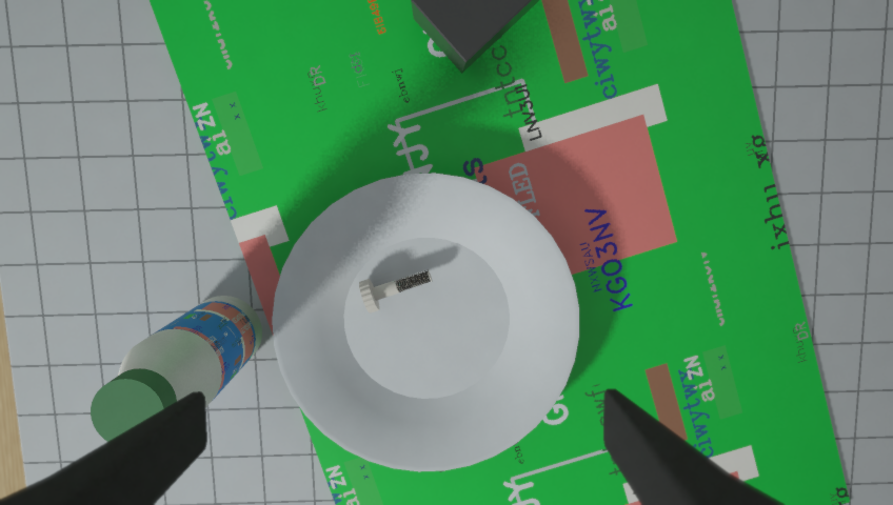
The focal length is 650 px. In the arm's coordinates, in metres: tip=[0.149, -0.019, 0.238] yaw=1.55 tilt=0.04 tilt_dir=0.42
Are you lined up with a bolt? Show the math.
Bolt: pixel (390, 288)
Spot straight below the gripper: (422, 260)
Gap right in the image: about -0.019 m
Gap up in the image: about -0.014 m
Image right, in the arm's axes = (cos(yaw), sin(yaw)) = (cos(1.55), sin(1.55)) = (0.021, 1.000)
Image up, in the arm's axes = (-sin(yaw), cos(yaw)) = (-1.000, 0.021)
Move = gap right * image right + gap up * image up = -0.019 * (0.021, 1.000) + (-0.014) * (-1.000, 0.021) = (0.014, -0.019) m
New position = tip + move = (0.149, -0.019) + (0.014, -0.019) = (0.163, -0.038) m
Distance to move = sqrt(0.014^2 + (-0.019)^2) = 0.024 m
Lined up (within 0.02 m)? 0.024 >= 0.02, so no
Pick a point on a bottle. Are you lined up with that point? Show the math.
Bottle: pixel (179, 364)
Spot straight below the gripper: (422, 260)
Gap right in the image: about -0.107 m
Gap up in the image: about -0.031 m
Image right, in the arm's axes = (cos(yaw), sin(yaw)) = (cos(1.55), sin(1.55)) = (0.021, 1.000)
Image up, in the arm's axes = (-sin(yaw), cos(yaw)) = (-1.000, 0.021)
Move = gap right * image right + gap up * image up = -0.107 * (0.021, 1.000) + (-0.031) * (-1.000, 0.021) = (0.029, -0.108) m
New position = tip + move = (0.149, -0.019) + (0.029, -0.108) = (0.178, -0.127) m
Distance to move = sqrt(0.029^2 + (-0.108)^2) = 0.112 m
Lined up (within 0.02 m)? 0.112 >= 0.02, so no
